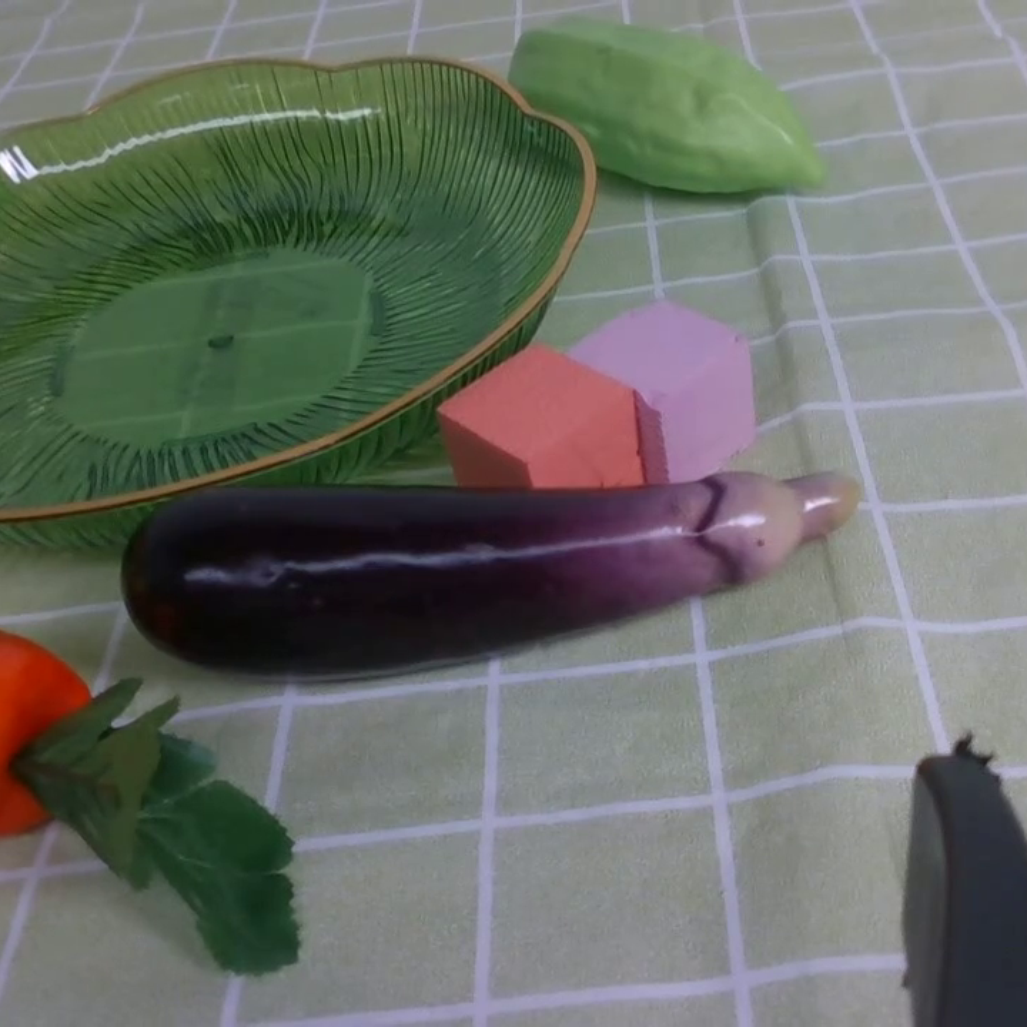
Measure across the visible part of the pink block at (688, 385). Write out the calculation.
Real span ≈ 4.7 cm
Endpoints: (627, 312), (741, 450)
Span in the image = √((741 - 627)² + (450 - 312)²) = 179 px
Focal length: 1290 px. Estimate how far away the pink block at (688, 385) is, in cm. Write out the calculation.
Depth = focal length · real span / span in the image = 1290 · 4.7 / 179 = 33.9 cm
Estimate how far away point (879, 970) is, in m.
0.23
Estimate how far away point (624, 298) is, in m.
0.41
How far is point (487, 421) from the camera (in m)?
0.31
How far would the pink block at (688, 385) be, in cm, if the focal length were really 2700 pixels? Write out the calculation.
Depth = focal length · real span / span in the image = 2700 · 4.7 / 179 = 70.9 cm
